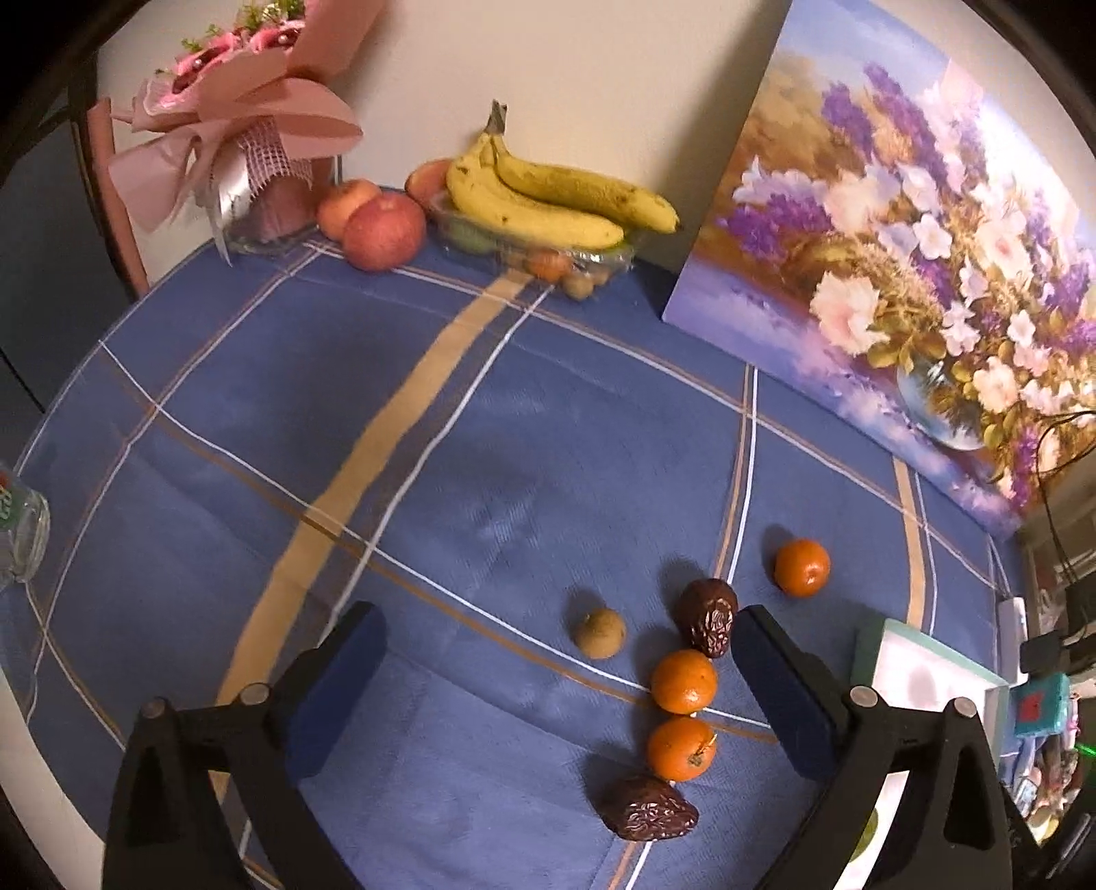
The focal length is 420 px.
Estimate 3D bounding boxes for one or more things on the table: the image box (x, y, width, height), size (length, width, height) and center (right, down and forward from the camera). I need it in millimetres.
- small orange fruit: [647, 716, 69, 66]; [34, 31, 28]; [64, 149, 162] mm
- small orange fruit: [651, 649, 66, 65]; [33, 32, 24]; [68, 121, 183] mm
- small orange fruit: [774, 539, 57, 59]; [34, 32, 29]; [161, 78, 227] mm

